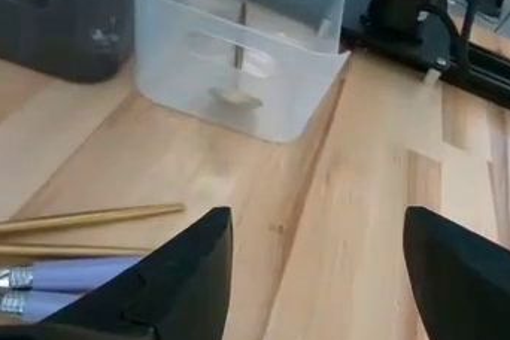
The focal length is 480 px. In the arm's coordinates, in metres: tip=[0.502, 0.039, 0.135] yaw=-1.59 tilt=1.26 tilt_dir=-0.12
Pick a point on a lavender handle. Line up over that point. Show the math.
Lavender handle: pixel (63, 275)
Where the gripper would land: below the picture
Error right in the picture ≈ -0.073 m
Error up in the picture ≈ 0.058 m
Picture right, in the arm's axes = (cos(yaw), sin(yaw)) = (cos(-1.59), sin(-1.59)) = (-0.019, -1.000)
Picture up, in the arm's axes = (-sin(yaw), cos(yaw)) = (1.000, -0.019)
Move = error right × picture right + error up × picture up = -0.073 × (-0.019, -1.000) + 0.058 × (1.000, -0.019) = (0.059, 0.072) m
New position = tip + move = (0.502, 0.039) + (0.059, 0.072) = (0.561, 0.111) m
Distance to move = √(0.059² + 0.072²) = 0.093 m
Lined up before the move (within 0.02 m)? 0.093 ≥ 0.02, so no
